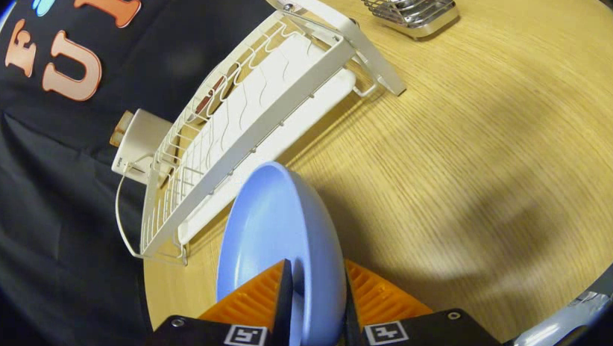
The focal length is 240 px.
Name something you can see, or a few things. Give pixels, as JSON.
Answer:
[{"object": "white wire dish rack", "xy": [249, 116]}, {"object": "light blue plate", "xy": [279, 236]}]

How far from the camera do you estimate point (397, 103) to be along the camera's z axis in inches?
7.50

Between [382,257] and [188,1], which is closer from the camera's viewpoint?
[382,257]

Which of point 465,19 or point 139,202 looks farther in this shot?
point 139,202

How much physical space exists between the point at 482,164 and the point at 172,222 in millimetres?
295

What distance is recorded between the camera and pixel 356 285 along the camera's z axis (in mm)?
109

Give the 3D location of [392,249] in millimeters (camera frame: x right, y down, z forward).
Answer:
(56, 58, 145)

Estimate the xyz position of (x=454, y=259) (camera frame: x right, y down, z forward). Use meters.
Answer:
(0.086, 0.059, 0.115)

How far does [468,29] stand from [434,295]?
0.871ft

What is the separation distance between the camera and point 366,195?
17.7cm

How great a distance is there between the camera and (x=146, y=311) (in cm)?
61.9

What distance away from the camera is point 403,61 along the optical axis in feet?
0.672

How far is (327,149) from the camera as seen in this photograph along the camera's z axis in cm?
22.4

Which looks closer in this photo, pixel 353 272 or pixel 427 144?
pixel 353 272

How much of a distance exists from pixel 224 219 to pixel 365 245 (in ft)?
0.745

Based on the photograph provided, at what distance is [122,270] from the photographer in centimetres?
65.6

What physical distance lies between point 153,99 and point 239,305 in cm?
87.0

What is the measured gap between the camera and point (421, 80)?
183mm
